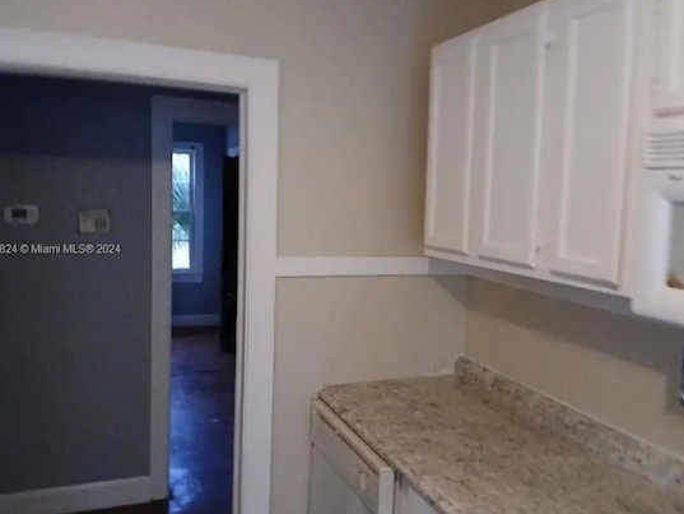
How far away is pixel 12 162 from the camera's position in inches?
120

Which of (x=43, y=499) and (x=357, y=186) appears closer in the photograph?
(x=357, y=186)

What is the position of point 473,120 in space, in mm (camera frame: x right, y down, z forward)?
(402, -418, 1887)

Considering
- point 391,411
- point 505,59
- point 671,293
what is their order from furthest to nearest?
point 391,411 → point 505,59 → point 671,293

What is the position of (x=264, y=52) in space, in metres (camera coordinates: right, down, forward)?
(-0.26, -0.69, 2.12)

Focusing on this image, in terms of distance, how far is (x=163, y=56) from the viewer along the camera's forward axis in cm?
199

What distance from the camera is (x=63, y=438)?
10.7 feet

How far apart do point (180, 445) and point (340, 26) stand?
9.77 feet

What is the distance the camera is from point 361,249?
2313 mm

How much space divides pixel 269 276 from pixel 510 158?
3.03ft

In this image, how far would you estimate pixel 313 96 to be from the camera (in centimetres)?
219

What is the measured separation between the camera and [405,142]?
2.33 metres

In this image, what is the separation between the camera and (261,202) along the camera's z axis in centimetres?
215

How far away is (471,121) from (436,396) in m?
1.00

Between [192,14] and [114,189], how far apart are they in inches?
58.1

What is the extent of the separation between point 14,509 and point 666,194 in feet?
10.9

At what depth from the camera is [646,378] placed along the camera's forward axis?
166cm

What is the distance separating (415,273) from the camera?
2394mm

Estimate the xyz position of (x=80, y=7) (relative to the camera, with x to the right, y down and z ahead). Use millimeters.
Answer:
(-784, -751, 1895)

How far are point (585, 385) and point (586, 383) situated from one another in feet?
0.03

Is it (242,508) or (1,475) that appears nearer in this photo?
(242,508)

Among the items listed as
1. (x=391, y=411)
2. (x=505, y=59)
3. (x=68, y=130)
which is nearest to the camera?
(x=505, y=59)

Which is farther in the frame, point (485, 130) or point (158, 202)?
point (158, 202)
